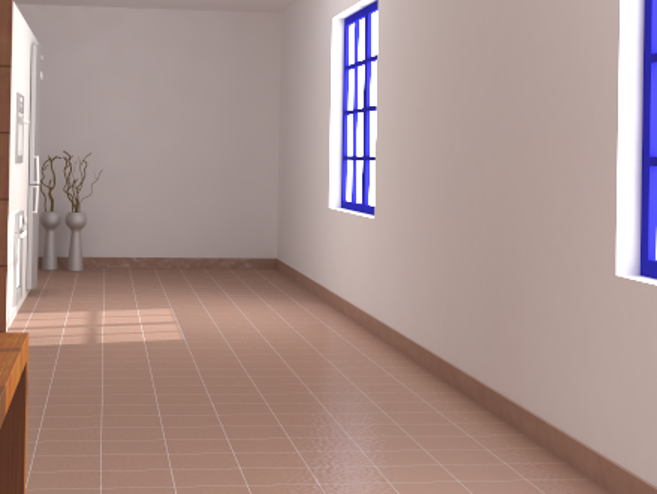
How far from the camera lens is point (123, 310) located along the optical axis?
30.3ft

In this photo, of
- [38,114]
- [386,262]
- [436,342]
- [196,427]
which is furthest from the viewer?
[38,114]

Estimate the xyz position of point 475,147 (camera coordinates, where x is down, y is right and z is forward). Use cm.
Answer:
(-46, 67, 607)

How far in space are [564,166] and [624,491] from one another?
1214 millimetres

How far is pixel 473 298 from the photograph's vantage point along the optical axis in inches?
240

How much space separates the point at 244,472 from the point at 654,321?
1.48 meters

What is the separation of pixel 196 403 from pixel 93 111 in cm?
725

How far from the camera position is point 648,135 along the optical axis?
4356mm

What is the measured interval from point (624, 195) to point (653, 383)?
2.14ft

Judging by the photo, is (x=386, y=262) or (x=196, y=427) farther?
(x=386, y=262)

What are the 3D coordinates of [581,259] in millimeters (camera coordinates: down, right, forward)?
(43, 895, 4728)

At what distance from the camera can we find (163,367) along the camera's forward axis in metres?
6.82

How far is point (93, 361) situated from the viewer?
696 centimetres

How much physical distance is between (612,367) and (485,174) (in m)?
1.65

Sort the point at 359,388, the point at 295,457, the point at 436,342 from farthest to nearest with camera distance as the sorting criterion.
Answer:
the point at 436,342 → the point at 359,388 → the point at 295,457

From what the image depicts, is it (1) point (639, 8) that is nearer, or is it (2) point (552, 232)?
(1) point (639, 8)

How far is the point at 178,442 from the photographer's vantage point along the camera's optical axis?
16.6 feet

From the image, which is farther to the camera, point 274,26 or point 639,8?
point 274,26

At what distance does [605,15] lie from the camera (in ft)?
14.7

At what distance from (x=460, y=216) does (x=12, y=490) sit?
4073mm

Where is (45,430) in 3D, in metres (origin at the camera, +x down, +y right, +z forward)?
(0.71, -1.10, 5.22)

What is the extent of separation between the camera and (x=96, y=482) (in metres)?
4.42

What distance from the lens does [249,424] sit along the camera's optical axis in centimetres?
542
